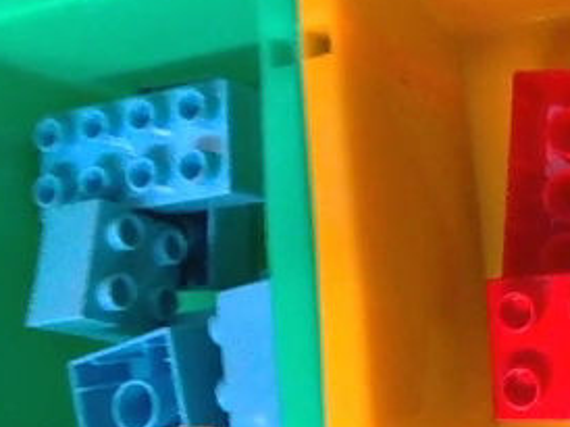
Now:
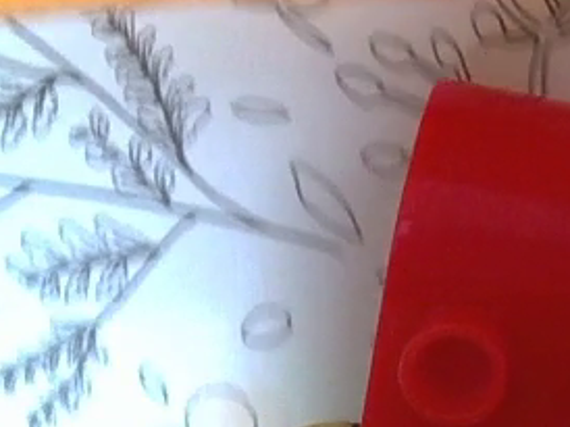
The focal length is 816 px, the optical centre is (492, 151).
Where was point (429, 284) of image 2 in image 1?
out of view
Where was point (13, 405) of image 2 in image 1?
out of view
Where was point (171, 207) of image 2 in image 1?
out of view
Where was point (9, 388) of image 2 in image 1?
out of view
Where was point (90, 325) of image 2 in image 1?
out of view
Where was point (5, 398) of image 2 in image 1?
out of view
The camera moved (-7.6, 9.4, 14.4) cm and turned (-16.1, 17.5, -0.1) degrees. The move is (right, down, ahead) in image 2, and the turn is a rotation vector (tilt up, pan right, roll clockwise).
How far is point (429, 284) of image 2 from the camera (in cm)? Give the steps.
Same point in image 1: out of view, so can't triangulate
Depth ≈ 7.2 cm
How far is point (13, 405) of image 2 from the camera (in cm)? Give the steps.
Same point in image 1: out of view, so can't triangulate
Depth ≈ 10.1 cm
